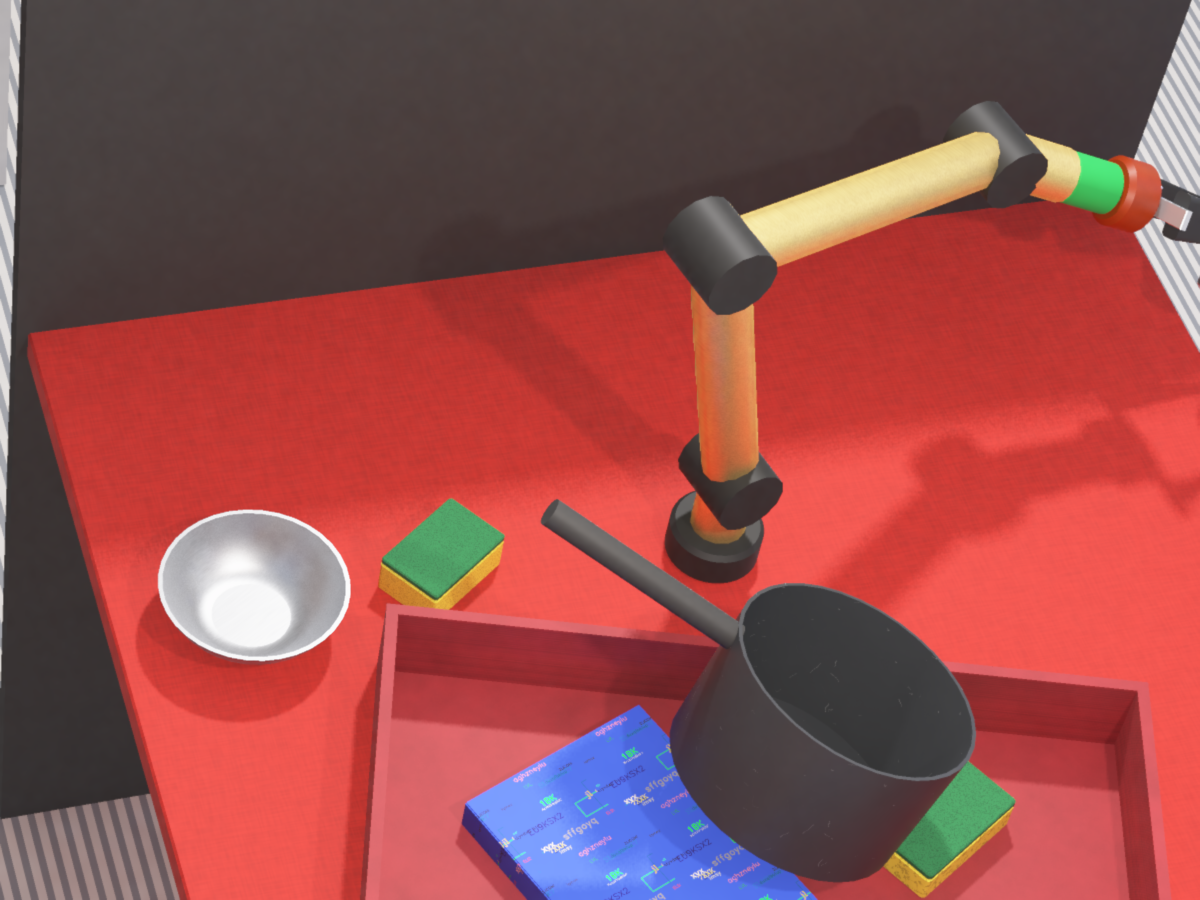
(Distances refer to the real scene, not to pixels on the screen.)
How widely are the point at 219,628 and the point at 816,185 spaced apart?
703 mm

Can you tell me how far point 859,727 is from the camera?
8.937ft

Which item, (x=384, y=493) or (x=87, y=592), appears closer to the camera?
(x=384, y=493)

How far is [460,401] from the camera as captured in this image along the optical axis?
295.7 centimetres

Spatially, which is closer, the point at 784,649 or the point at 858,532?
the point at 784,649

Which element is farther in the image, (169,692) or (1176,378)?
(1176,378)

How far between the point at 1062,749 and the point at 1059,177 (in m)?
0.462

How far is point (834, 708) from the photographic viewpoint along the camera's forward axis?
2.729 m

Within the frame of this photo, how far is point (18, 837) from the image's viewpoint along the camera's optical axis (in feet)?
11.317

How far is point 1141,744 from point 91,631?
104.4cm

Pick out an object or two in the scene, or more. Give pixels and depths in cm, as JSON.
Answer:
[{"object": "sponge", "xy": [441, 558], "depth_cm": 279.6}, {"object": "pot", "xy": [827, 692], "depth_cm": 272.5}]

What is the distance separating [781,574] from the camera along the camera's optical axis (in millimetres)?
2885

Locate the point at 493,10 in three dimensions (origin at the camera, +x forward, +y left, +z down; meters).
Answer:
(2.814, 0.085, -0.350)

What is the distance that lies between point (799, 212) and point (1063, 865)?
55.1 centimetres

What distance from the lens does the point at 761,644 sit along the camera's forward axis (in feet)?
8.822

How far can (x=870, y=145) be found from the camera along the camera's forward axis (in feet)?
10.120

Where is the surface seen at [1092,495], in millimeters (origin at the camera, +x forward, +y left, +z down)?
(2992, -417, 39)

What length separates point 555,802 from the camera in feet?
8.747
